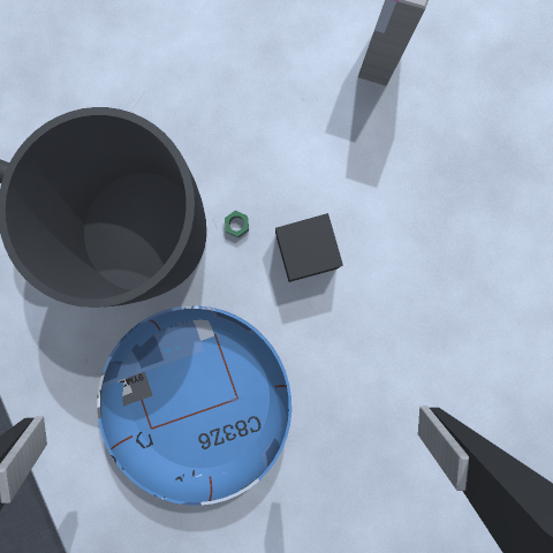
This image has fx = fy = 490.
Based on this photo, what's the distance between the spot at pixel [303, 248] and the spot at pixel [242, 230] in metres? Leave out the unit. 0.040
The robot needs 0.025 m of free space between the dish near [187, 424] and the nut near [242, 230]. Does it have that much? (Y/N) Y
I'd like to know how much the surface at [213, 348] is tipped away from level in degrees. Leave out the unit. 0
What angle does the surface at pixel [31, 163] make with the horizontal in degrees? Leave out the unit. 89
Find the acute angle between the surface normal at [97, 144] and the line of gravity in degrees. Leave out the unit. 86
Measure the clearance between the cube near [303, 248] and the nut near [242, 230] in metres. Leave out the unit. 0.015
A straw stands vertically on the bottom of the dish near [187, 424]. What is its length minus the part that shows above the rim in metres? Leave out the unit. 0.021
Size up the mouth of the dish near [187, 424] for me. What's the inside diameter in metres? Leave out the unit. 0.097
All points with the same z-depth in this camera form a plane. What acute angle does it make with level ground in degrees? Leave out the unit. 3
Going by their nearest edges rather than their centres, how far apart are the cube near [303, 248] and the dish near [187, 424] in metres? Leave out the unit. 0.030
